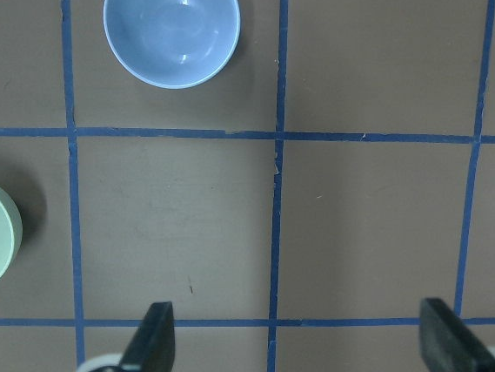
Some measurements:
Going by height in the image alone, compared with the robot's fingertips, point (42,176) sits higher.
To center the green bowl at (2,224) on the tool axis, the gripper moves 12.4 in to the left and 1.8 in down.
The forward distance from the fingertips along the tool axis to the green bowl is 11.8 in.
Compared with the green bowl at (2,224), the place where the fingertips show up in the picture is lower.
